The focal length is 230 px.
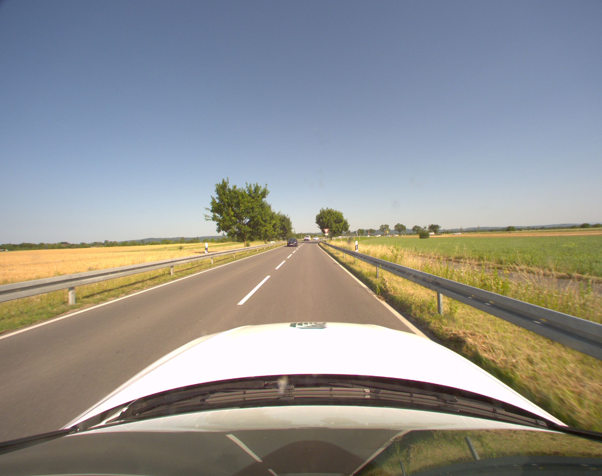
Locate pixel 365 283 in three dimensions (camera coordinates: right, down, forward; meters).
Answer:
(1.94, 1.50, 7.25)

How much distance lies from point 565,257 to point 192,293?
18.3 metres

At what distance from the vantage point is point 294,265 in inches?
487

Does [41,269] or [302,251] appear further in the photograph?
[302,251]

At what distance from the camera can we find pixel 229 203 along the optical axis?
1177 inches

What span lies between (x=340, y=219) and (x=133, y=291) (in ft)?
173

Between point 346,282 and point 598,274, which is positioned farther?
point 598,274

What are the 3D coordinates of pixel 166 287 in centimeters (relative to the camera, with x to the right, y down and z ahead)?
(-437, 158, 707)

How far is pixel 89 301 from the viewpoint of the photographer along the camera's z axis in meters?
5.66

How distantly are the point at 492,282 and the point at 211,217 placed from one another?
29397 millimetres

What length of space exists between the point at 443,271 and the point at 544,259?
8.47 meters

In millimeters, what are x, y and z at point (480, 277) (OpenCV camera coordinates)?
(4661, 1074, 5988)

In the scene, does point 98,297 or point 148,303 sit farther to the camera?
point 98,297

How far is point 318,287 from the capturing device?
6.92 m

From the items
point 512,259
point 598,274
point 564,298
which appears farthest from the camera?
point 512,259

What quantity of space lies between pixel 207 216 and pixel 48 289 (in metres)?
25.5

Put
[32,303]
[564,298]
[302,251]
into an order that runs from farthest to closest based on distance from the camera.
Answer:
[302,251]
[32,303]
[564,298]

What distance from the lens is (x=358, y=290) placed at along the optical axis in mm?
6455

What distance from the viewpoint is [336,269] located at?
10.7m

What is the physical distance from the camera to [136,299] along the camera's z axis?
5798 millimetres

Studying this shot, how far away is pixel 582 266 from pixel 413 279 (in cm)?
927

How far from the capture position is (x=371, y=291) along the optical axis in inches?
247

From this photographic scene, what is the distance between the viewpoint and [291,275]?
9.09m
